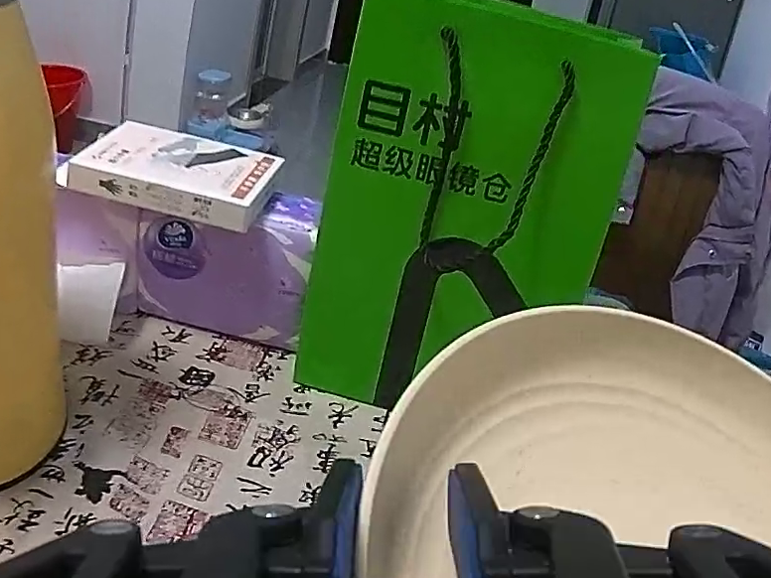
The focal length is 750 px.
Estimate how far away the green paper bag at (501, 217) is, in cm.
44.5
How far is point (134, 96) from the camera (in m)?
2.614
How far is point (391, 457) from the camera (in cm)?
15.4
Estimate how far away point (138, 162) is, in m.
0.469
